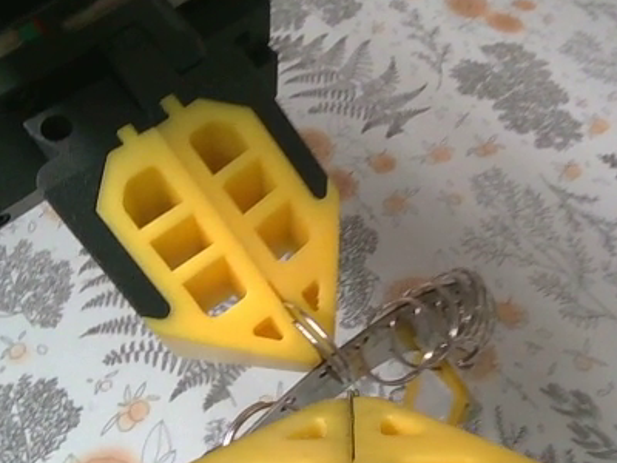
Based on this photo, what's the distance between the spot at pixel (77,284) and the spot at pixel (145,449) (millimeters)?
113 mm
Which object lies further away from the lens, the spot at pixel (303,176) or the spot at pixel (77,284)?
the spot at pixel (77,284)
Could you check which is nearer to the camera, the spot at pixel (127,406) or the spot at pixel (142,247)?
the spot at pixel (142,247)
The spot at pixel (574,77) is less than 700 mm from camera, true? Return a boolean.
true
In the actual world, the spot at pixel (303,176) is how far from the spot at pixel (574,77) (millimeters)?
429 mm
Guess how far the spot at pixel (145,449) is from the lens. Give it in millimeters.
316 mm
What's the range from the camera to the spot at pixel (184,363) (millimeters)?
343 mm
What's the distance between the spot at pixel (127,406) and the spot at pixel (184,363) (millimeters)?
36 mm
